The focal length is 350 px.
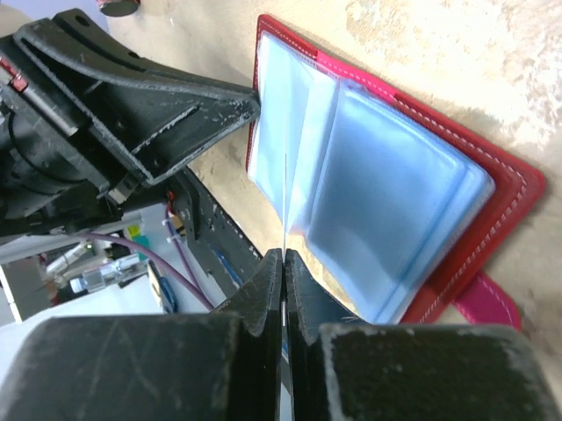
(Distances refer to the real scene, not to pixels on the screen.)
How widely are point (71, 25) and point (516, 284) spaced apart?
242 millimetres

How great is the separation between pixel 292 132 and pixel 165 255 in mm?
524

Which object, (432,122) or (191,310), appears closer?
(432,122)

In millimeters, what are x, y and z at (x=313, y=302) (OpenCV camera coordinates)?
(6, 22, 88)

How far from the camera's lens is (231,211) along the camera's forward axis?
1.028 feet

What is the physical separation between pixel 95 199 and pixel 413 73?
13.65 inches

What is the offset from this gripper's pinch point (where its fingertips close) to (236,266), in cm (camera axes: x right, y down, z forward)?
(-4.9, 3.1, 18.9)

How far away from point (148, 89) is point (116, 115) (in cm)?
2.6

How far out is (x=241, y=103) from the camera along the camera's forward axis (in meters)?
0.196

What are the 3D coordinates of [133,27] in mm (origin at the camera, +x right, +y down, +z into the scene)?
(-179, -218, 395)

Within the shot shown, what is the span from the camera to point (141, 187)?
218 mm

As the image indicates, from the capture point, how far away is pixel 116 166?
0.667 feet

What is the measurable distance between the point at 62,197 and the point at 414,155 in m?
0.354

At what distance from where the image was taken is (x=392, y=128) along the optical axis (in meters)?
0.121

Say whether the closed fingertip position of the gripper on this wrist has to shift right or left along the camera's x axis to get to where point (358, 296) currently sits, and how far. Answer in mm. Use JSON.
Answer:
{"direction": "right", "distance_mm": 36}

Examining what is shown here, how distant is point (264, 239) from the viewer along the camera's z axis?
0.890 ft

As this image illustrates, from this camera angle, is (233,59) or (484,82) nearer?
(484,82)

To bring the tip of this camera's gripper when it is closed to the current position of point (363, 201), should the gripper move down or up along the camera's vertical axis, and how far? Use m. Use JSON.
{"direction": "up", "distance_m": 0.024}

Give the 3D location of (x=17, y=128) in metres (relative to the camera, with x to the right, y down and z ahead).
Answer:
(-0.160, -0.052, 0.201)

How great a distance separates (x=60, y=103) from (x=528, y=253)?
0.711ft

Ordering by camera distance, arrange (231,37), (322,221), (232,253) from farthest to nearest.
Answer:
(232,253), (231,37), (322,221)

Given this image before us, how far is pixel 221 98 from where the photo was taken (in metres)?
0.193

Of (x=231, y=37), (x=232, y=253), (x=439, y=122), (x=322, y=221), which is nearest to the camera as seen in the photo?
(x=439, y=122)

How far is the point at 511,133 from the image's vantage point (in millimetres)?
101

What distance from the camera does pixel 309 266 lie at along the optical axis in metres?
0.224

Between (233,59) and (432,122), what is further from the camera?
(233,59)

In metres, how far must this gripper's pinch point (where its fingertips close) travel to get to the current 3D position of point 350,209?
0.036
